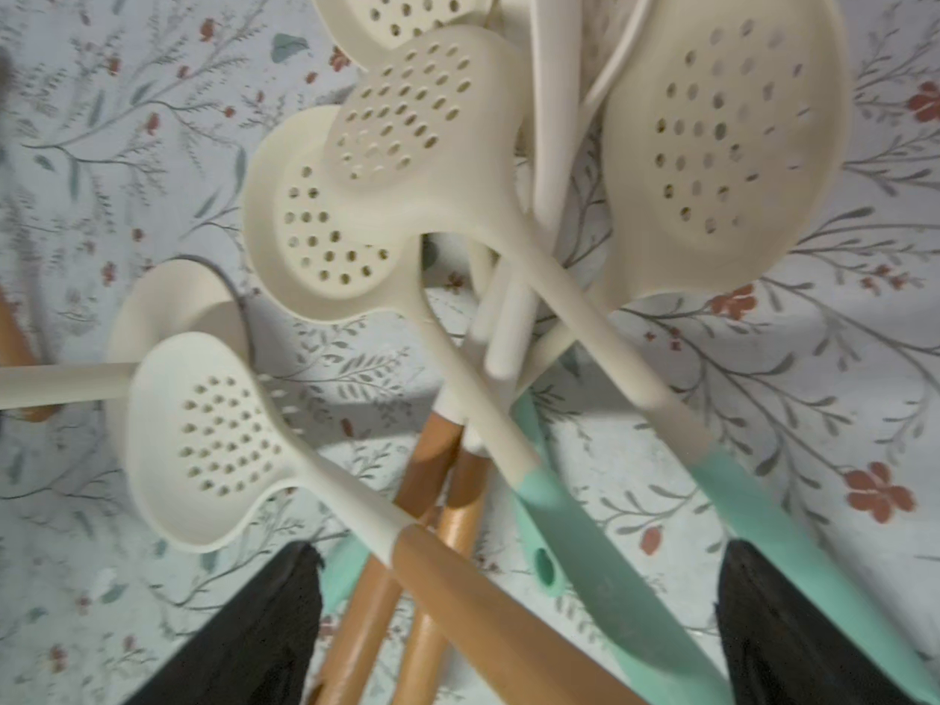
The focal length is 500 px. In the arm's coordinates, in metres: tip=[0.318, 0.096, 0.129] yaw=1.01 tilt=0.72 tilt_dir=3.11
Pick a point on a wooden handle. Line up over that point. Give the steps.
Wooden handle: pixel (341, 680)
Going straight down, the gripper lands at: (640, 461)
Error right in the image ≈ -0.106 m
Error up in the image ≈ -0.076 m
Image right, in the arm's axes = (cos(yaw), sin(yaw)) = (cos(1.01), sin(1.01)) = (0.532, 0.847)
Image up, in the arm's axes = (-sin(yaw), cos(yaw)) = (-0.847, 0.532)
Move = error right × image right + error up × image up = -0.106 × (0.532, 0.847) + (-0.076) × (-0.847, 0.532) = (0.008, -0.130) m
Goal = tip + move = (0.318, 0.096) + (0.008, -0.130) = (0.326, -0.034) m
Length of the move = √(0.008² + (-0.130)²) = 0.130 m
Lined up to begin with (within 0.02 m)? 0.130 ≥ 0.02, so no
